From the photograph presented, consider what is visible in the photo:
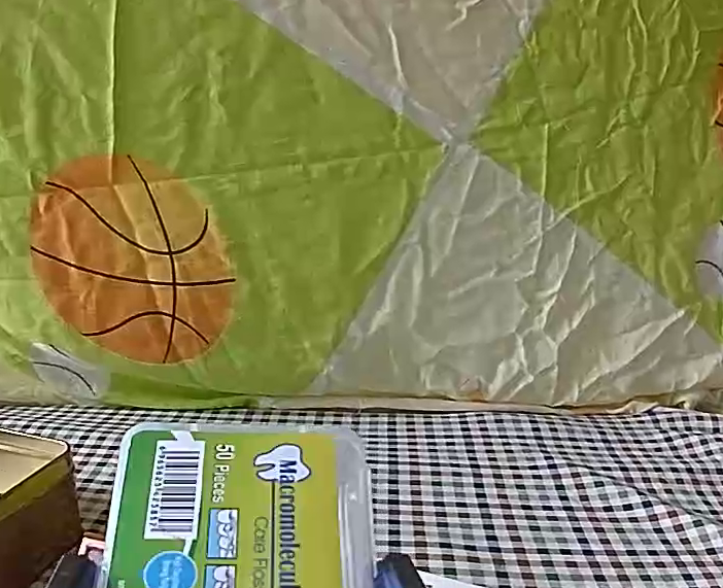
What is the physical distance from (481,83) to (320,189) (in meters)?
0.145

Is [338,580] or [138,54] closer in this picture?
[338,580]

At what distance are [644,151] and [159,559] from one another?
1.582ft

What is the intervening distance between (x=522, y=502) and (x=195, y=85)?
350 mm

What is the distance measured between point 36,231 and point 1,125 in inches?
3.46

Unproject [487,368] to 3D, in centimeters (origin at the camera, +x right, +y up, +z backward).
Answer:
(9.9, -5.5, -48.6)

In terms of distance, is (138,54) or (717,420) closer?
(138,54)

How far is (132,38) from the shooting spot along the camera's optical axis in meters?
0.411

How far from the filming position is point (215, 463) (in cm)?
11.9

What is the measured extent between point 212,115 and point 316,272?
0.134 metres

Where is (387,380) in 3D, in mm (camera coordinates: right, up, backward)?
(20, -65, -482)

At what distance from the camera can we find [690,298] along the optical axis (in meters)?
0.489

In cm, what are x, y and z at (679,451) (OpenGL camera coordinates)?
(24.5, -10.5, -42.6)

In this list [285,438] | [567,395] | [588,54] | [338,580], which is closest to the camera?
[338,580]

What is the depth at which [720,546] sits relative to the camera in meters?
0.308

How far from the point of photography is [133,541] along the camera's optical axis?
4.06 inches

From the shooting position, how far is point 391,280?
463 mm

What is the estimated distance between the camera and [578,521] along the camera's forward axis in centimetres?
34.4

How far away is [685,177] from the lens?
47.4 centimetres

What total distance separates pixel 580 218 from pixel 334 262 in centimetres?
19.4

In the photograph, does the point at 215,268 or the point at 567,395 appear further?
the point at 567,395

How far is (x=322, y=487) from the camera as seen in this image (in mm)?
118

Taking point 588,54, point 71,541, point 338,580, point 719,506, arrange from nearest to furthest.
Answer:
1. point 338,580
2. point 71,541
3. point 719,506
4. point 588,54
